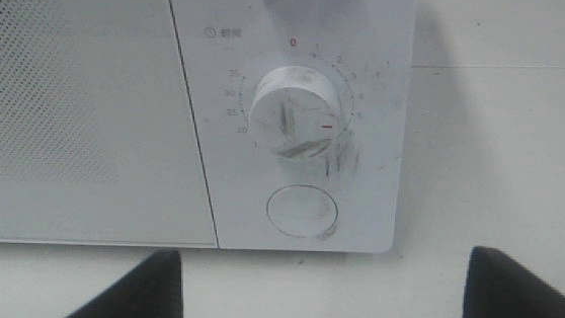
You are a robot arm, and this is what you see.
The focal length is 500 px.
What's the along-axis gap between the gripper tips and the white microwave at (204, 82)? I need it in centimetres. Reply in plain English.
Along the gripper's pointing direction, the white microwave at (204, 82) lies ahead of the fingertips by 11.1 centimetres.
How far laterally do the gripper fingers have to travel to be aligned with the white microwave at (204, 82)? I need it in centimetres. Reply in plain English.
The left/right gap between the gripper fingers and the white microwave at (204, 82) measures 4.8 centimetres to the left.
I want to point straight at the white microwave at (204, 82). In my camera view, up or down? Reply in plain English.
In the camera picture, the vertical way to aim at the white microwave at (204, 82) is up.
